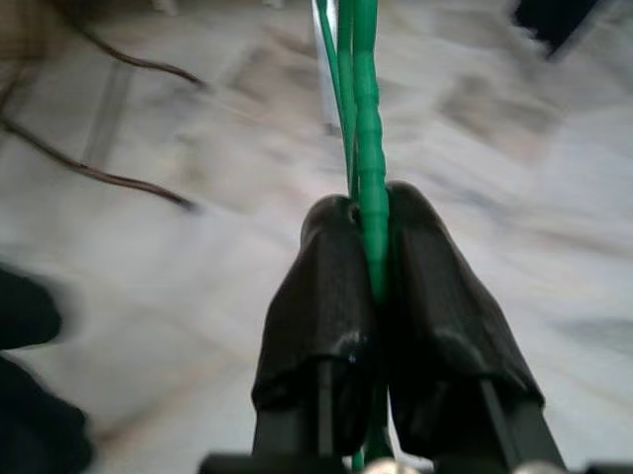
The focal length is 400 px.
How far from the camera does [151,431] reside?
75.6 cm

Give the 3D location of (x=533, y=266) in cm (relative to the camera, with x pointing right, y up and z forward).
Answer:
(45.0, -7.4, 82.2)

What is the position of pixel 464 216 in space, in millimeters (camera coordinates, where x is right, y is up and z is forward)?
(328, 31, 885)

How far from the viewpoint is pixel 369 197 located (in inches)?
2.86

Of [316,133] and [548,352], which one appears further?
[316,133]

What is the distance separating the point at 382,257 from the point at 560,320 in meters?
0.863

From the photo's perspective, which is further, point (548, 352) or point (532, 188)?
point (532, 188)

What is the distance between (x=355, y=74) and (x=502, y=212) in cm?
90.5

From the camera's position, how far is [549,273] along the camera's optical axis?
2.671 feet

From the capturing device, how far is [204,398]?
0.763 m

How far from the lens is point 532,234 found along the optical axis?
857 mm

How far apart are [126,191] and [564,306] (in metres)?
1.005

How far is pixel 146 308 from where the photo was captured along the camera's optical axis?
81.0 centimetres

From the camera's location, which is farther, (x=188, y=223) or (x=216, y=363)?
(x=188, y=223)

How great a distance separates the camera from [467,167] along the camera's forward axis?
3.172 ft

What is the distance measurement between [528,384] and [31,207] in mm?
1117

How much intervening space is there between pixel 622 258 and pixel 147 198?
1.064 metres

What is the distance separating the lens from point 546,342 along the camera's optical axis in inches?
29.81

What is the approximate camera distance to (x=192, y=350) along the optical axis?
2.573 ft

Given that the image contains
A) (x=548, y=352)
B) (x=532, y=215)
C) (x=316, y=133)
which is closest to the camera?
(x=548, y=352)

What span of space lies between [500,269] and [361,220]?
0.838 metres

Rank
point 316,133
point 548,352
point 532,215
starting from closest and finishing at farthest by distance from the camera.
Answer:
point 548,352, point 532,215, point 316,133

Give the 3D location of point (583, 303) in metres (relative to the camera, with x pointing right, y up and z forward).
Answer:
(0.531, -0.147, 0.787)
